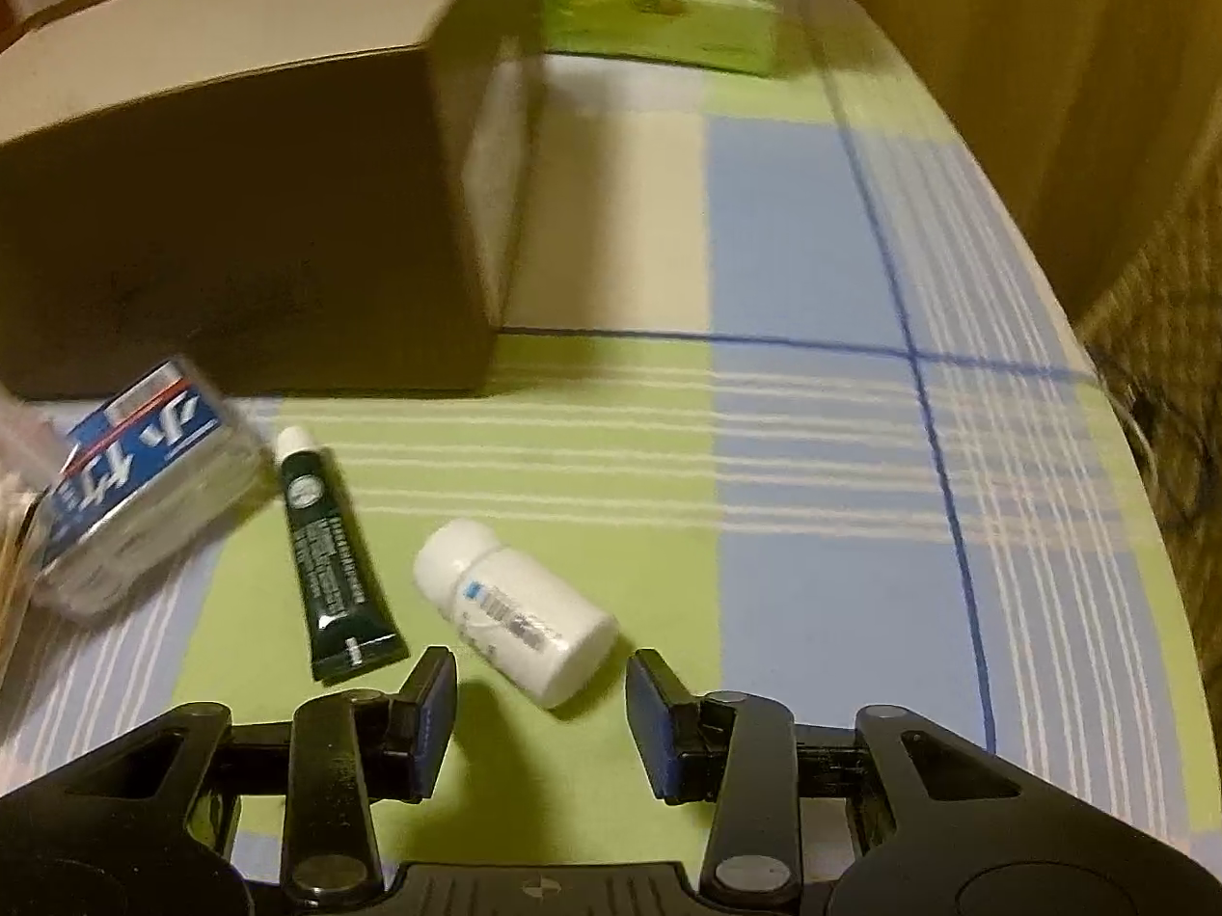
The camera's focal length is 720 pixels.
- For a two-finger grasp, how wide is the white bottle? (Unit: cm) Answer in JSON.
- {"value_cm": 2.4}
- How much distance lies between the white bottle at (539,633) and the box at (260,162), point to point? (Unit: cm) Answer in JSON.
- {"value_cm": 13.4}
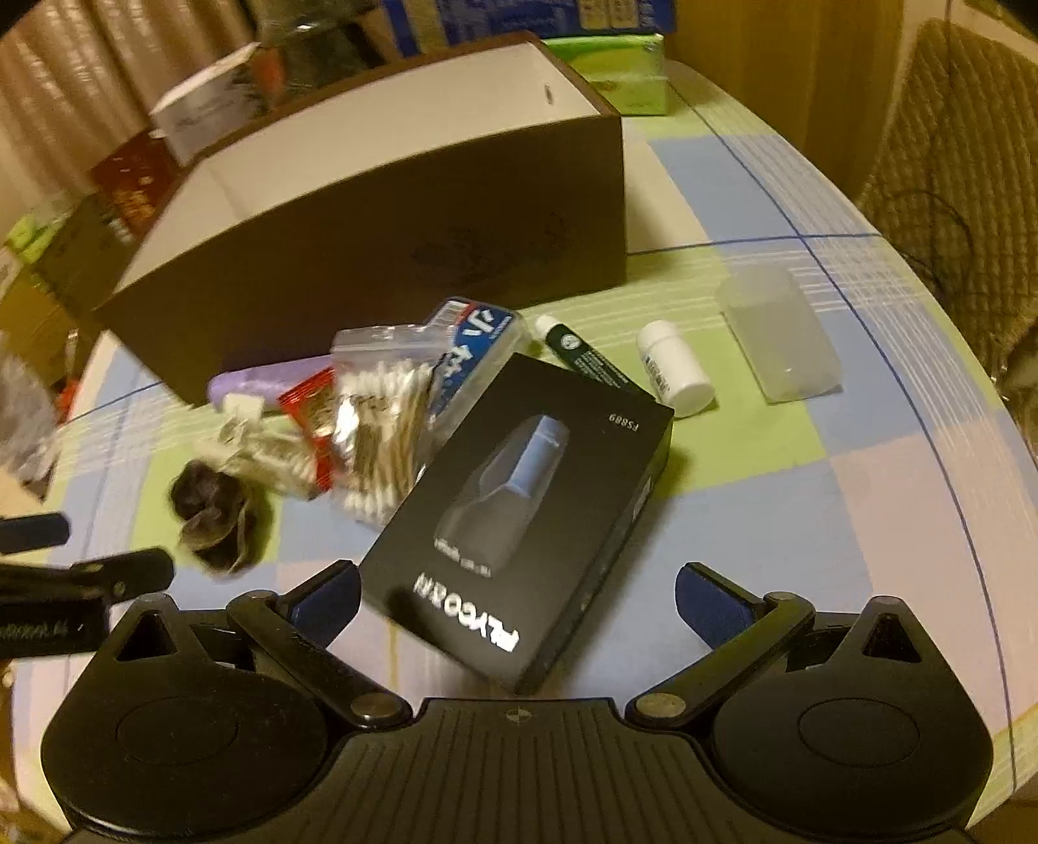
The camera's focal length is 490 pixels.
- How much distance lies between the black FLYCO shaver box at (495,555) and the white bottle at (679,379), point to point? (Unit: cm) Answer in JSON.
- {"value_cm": 12.1}
